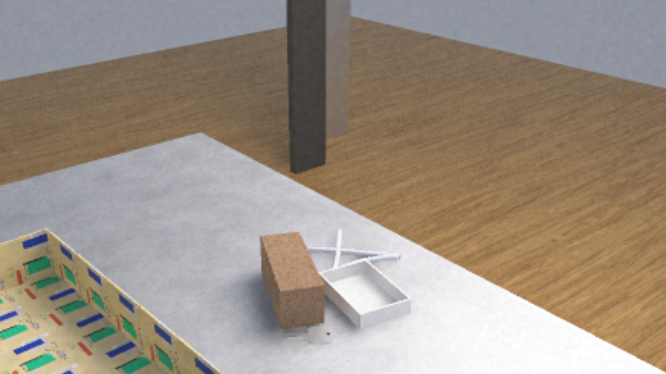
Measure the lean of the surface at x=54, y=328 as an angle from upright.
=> 90 degrees
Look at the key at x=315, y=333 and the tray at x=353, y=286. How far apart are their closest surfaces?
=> 1.1 inches
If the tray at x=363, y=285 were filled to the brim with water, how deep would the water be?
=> 0.7 inches
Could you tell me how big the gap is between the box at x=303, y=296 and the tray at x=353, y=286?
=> 0.4 inches
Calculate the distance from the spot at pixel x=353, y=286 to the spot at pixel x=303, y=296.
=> 4.0 inches
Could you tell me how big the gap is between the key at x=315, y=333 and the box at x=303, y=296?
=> 0.3 inches
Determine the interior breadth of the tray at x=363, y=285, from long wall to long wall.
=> 2.4 inches
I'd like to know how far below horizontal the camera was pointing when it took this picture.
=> 25 degrees
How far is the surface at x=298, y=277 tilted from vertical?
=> 90 degrees
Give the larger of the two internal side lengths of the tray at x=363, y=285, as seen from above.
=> 3.6 inches
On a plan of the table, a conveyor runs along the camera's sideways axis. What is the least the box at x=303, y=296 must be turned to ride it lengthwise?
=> 75 degrees
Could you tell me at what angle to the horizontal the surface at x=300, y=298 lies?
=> 90 degrees
